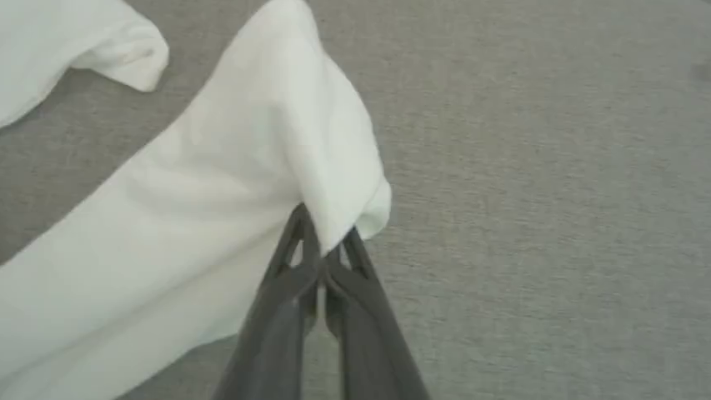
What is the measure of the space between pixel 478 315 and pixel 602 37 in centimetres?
19.4

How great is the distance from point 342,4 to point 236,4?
5.7 cm

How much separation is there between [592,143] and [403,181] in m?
0.107

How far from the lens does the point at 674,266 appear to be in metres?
0.205

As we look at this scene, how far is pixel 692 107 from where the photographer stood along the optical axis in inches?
9.77

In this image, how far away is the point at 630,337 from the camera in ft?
0.619

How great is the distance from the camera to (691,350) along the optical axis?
0.636 feet

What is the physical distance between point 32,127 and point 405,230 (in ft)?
0.559

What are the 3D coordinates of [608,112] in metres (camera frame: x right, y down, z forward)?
(0.136, -0.048, 0.235)

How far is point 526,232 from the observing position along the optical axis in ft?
0.625

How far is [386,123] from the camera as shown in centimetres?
19.6

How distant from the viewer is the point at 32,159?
0.158 metres

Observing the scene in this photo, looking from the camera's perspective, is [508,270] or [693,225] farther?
[693,225]

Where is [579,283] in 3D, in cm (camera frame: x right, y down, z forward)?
(9.5, 3.6, 19.0)

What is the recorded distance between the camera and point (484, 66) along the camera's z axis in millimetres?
225

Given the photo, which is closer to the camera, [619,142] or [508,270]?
[508,270]

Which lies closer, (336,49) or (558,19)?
(336,49)
